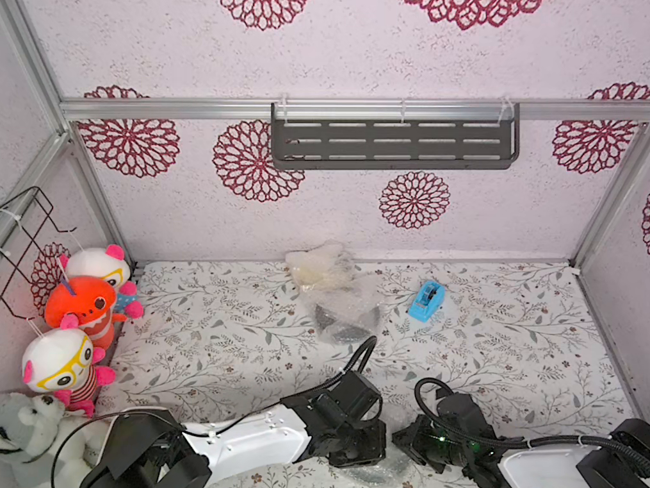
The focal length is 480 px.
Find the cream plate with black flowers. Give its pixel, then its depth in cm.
(330, 262), 118.1 cm
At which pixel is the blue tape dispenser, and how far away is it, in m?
(427, 301), 1.122 m
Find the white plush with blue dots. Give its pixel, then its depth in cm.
(127, 302), 106.8 cm
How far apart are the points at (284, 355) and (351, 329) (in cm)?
16.2
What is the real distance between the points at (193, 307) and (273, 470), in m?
0.46
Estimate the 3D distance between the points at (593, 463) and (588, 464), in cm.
0.5
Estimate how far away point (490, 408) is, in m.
0.98
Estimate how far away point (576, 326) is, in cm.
111.7
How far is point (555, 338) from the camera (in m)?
1.09
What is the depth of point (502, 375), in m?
1.03
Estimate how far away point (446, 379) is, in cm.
102.6
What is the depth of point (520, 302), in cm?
116.1
